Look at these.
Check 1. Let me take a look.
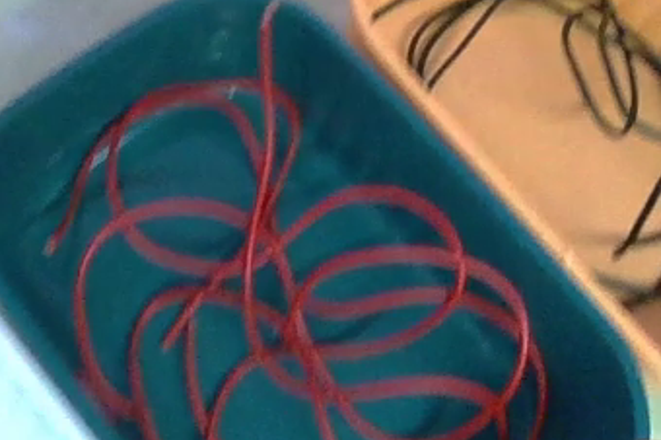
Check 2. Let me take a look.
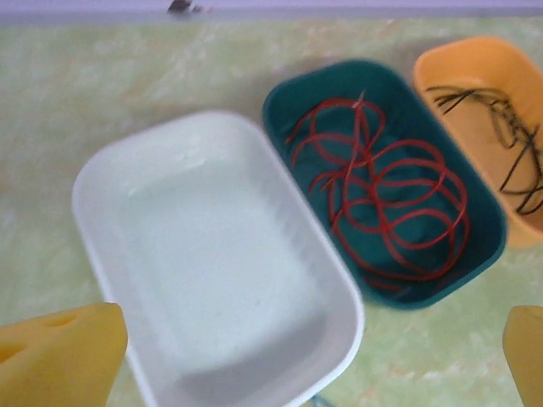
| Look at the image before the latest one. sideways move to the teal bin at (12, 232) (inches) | left by 4 |
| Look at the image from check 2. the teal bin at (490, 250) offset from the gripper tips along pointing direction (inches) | 8 |
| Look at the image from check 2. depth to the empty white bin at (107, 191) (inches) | 13 |
